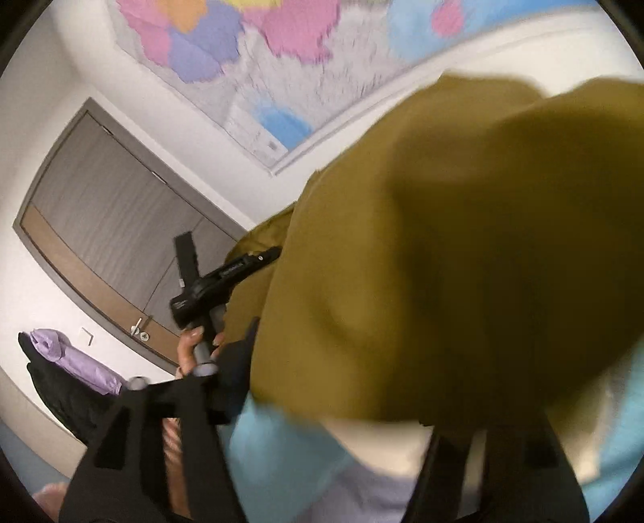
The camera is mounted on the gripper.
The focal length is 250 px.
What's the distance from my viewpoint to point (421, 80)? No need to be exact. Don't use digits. seven inches
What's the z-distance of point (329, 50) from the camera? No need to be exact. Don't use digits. eight inches
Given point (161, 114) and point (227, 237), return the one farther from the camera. point (227, 237)
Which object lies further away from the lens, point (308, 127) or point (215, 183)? point (215, 183)
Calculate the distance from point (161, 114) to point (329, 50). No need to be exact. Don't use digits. thirty inches
